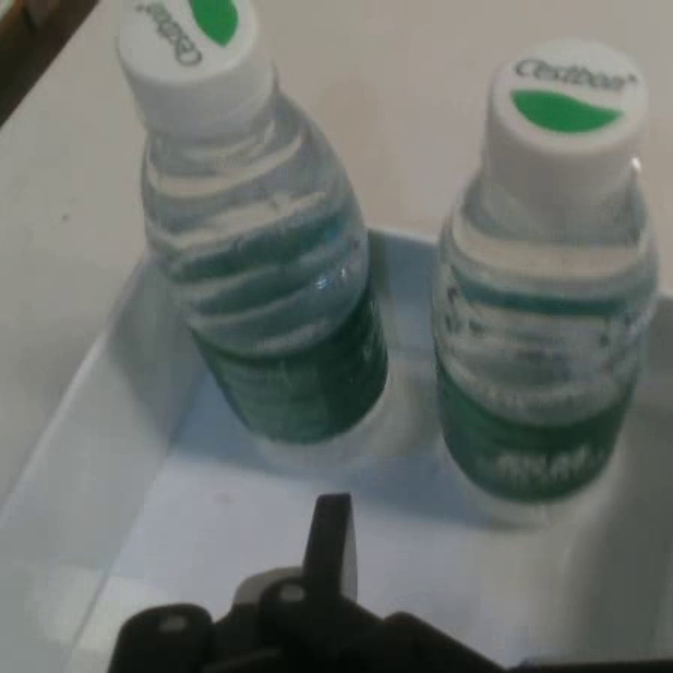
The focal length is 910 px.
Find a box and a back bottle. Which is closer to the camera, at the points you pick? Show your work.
Box: pixel (131, 452), depth ~ 32.5 cm
Back bottle: pixel (266, 287), depth ~ 24.4 cm
Compare the depths: 24.4 < 32.5
Closer to the camera: back bottle
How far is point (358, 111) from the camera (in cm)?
44.0
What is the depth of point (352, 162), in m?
0.425
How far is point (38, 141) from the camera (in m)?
0.445
